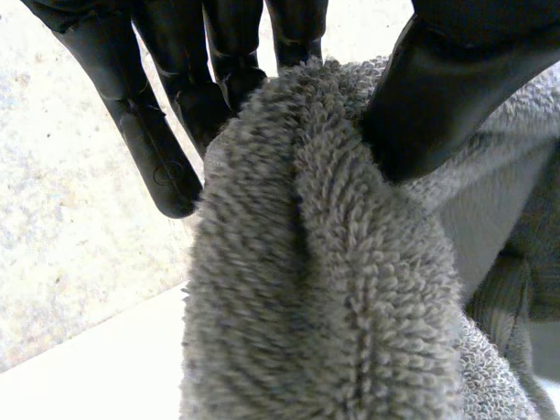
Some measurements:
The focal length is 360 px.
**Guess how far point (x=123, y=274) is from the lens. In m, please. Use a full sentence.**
The distance between the lens and point (x=123, y=274) is 0.626 m.

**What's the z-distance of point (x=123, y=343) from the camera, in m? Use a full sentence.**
The range from the camera to point (x=123, y=343) is 0.528 m.

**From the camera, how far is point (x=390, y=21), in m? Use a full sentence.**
In camera coordinates, point (x=390, y=21) has a depth of 0.826 m.

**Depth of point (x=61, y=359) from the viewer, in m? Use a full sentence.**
In this image, the depth of point (x=61, y=359) is roughly 0.537 m.

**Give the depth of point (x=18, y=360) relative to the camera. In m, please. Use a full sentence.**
Relative to the camera, point (x=18, y=360) sits at a depth of 0.553 m.

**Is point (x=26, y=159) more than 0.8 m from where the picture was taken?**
Nope

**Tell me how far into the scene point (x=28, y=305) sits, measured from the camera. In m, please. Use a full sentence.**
The estimated depth of point (x=28, y=305) from the camera is 0.554 m.

